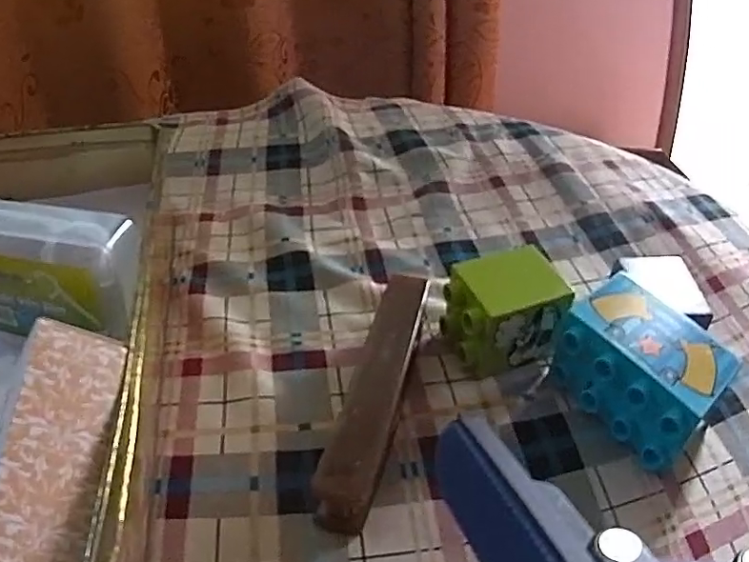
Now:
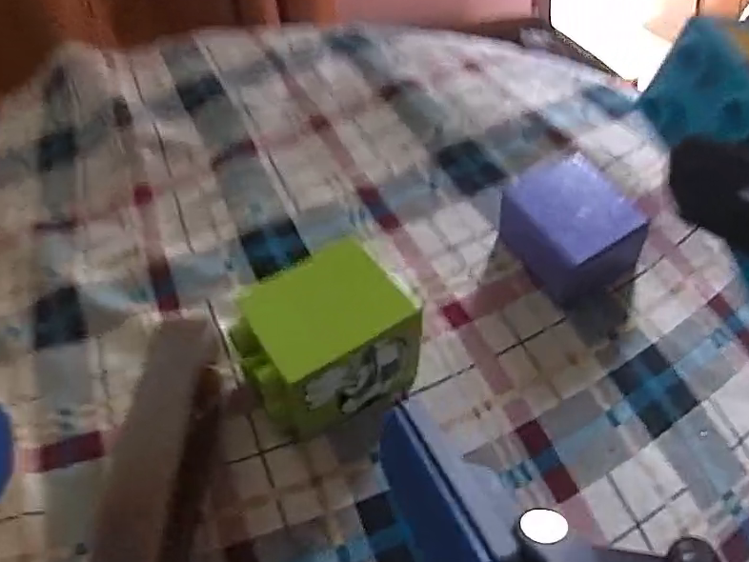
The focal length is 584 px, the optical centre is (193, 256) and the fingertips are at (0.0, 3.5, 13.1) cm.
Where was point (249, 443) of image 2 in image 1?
[439, 374]
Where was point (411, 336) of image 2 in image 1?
[563, 315]
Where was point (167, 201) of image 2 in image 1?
[378, 211]
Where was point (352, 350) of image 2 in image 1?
[531, 305]
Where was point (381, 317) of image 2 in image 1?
[552, 289]
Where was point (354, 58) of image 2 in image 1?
[523, 141]
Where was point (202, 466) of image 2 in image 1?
[409, 379]
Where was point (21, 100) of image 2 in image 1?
[247, 114]
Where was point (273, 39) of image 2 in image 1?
[461, 115]
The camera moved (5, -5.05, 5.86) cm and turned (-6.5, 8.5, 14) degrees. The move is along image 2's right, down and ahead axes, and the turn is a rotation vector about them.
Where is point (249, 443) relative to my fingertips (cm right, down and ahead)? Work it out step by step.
Match in image 1: (439, 374)
Lens distortion: large, but it mostly cancels out here
Corrected for the turn = (439, 374) rotated by (6.5, -8.5, -14) degrees = (353, 254)
Disparity in y = 254 - 443 = -189 px
Pixels from centre = 254 - 256 = -2 px
Depth = (focal length * move down - pixels from centre * move ahead) / disparity = (584 * (-5.05) - (-2) * 5.86) / (-189) = (-2949.2 - (-11.72)) / (-189) = -2937.48 / (-189) = 15.5 cm
Right of the camera ~ 1.5 cm
Down from the camera ~ 5.2 cm
Offset = (right, down, depth) - fingertips = (1.5, 5.2, 15.5) - (0.0, 3.5, 13.1) = (1.5, 1.7, 2.4) cm
Between the fingers? no
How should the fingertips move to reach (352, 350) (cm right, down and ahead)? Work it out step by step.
Match in image 1: (531, 305)
Lens distortion: large, but it mostly cancels out here
Corrected for the turn = (531, 305) rotated by (6.5, -8.5, -14) degrees = (419, 170)
Disparity in y = 170 - 350 = -180 px
Pixels from centre = 170 - 256 = -86 px
Depth = (focal length * move down - pixels from centre * move ahead) / disparity = (584 * (-5.05) - (-86) * 5.86) / (-180) = (-2949.2 - (-503.96)) / (-180) = -2445.24 / (-180) = 13.6 cm
Right of the camera = (x - centre x) * depth / focal length = (352 - 193) * 13.6 / 584 = 3.7 cm
Down from the camera = (y - centre y) * depth / focal length = (350 - 256) * 13.6 / 584 = 2.2 cm
Offset = (right, down, depth) - fingertips = (3.7, 2.2, 13.6) - (0.0, 3.5, 13.1) = (3.7, -1.3, 0.5) cm
Between the fingers? maybe
